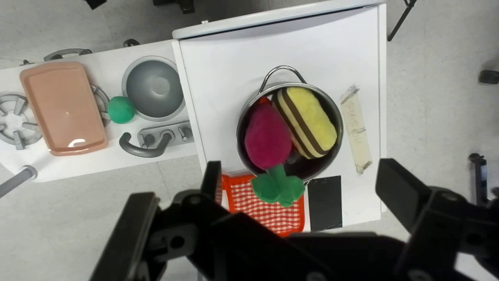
Teleop here, how wide is the pink tray seen at <66, 109> so I can set the jaws (inches)? Round it. Answer: 6 in
Kindly provide the distance between the grey sink seen at <154, 86> and the magenta toy seen at <268, 136>. Use inches. Round it. Answer: 22 in
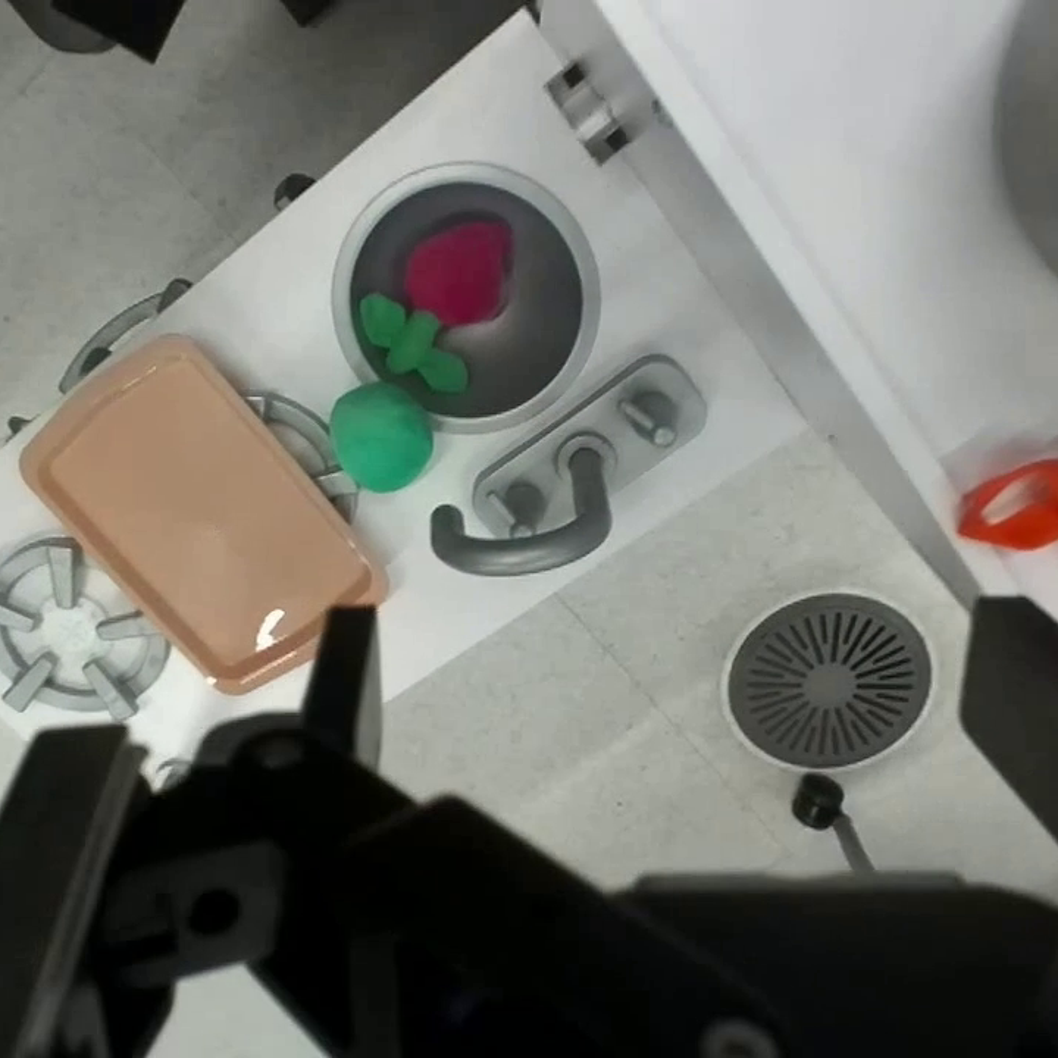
Teleop here, how wide is the smooth green ball seen at <382, 437> so I can set the jaws (inches)? Round it. Answer: 3 in
Kindly provide the distance between the smooth green ball seen at <382, 437> and the pink rectangular tray seen at <206, 515>. Use inches. Round it. Answer: 5 in
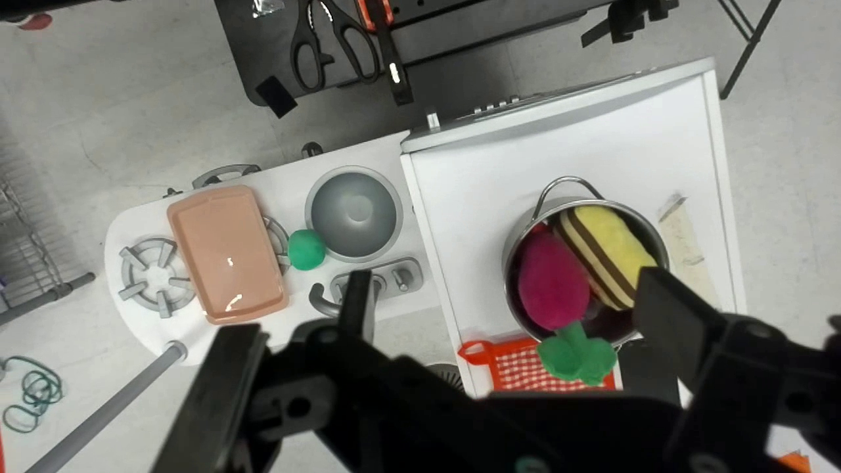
Kindly provide the distance between the pink tray seen at <229, 257> and the grey sink bowl seen at <355, 213>. Use inches. Round it. Answer: 9 in
